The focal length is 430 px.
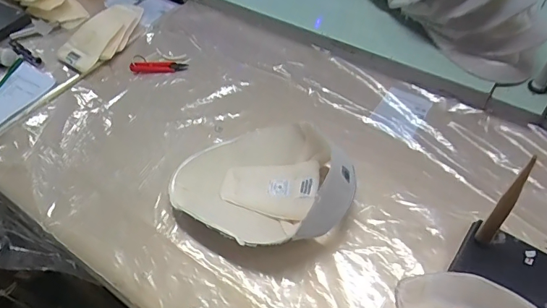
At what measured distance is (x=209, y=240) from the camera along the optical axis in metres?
0.541

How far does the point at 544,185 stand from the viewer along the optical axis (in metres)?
0.576

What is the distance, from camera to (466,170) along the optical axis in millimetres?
600

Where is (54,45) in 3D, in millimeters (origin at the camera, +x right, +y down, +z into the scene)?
(-435, -216, 854)

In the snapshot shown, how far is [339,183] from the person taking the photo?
514 mm

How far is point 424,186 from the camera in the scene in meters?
0.590

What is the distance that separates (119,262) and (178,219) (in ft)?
0.291

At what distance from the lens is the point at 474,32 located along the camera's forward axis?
2.235 ft

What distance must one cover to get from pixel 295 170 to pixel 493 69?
14.09 inches

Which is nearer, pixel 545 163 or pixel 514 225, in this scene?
pixel 514 225

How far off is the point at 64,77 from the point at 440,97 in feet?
2.133

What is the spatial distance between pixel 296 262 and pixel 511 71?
1.473 feet

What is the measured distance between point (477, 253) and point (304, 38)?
47.8cm

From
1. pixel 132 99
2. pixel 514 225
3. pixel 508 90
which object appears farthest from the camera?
pixel 132 99

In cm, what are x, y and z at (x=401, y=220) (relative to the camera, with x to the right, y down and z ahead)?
(16.6, 8.6, 55.4)

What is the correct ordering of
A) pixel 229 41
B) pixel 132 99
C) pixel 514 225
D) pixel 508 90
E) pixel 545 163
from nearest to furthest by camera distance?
pixel 514 225, pixel 545 163, pixel 508 90, pixel 132 99, pixel 229 41

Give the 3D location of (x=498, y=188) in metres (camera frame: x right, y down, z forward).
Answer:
(0.302, 0.046, 0.578)

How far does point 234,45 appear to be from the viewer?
81.4cm

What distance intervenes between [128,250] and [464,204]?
1.455ft

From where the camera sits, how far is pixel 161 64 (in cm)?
78.1

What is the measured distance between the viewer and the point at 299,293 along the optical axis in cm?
49.9

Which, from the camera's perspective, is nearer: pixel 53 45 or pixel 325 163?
pixel 325 163

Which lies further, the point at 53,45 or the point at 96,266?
the point at 53,45
